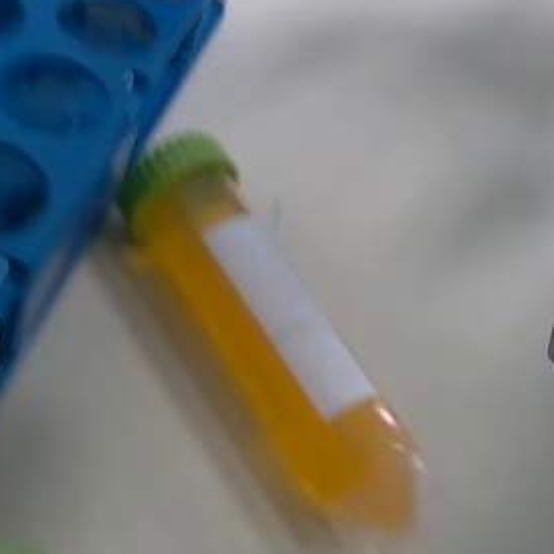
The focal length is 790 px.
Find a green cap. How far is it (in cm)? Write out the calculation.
Location: (187, 156)
Opposite edges: (118, 205), (222, 147)
Size in the image = sqrt((222 - 118)^2 + (205 - 147)^2) = 119 px
Real size: about 3.3 cm
Depth = focal length * real size / size in the image = 790 * 3.3 / 119 = 21.9 cm
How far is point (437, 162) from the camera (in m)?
0.29
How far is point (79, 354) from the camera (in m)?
0.20
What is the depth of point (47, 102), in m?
0.20
